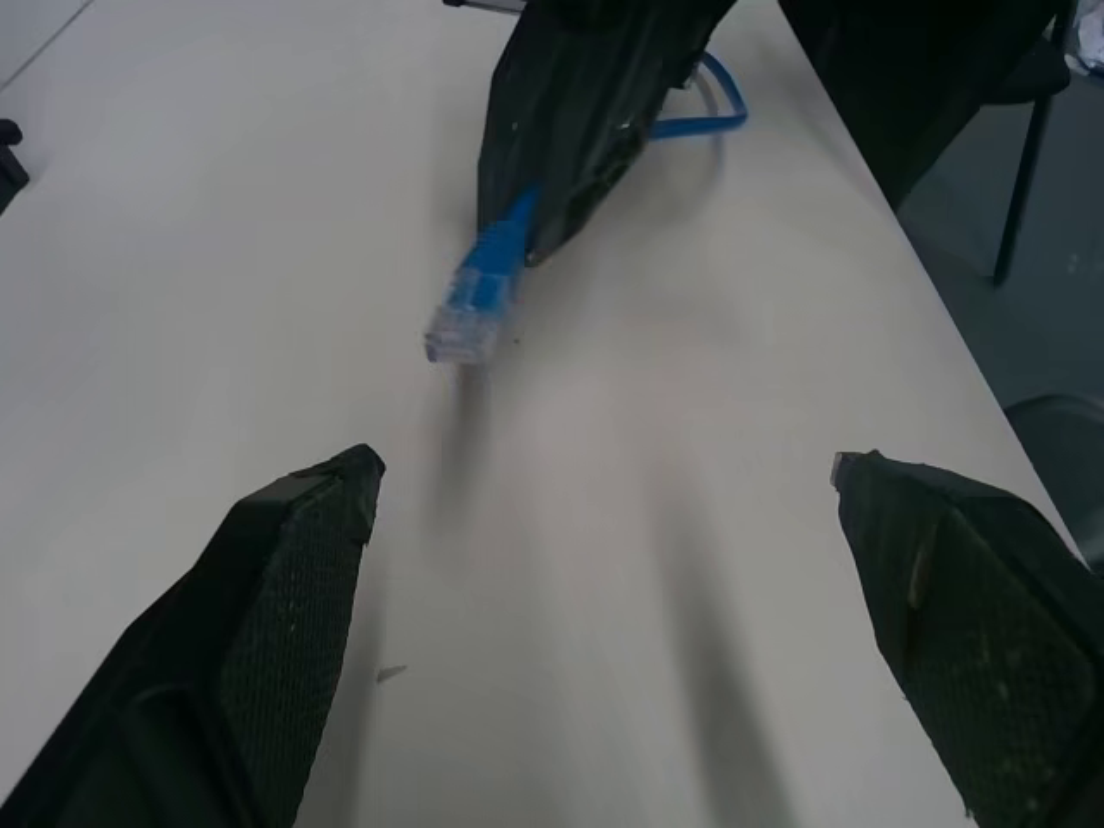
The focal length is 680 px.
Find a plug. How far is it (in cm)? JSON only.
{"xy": [470, 314], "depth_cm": 13.0}
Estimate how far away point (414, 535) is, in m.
0.167
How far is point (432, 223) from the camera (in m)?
0.239
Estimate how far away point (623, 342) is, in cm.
20.3
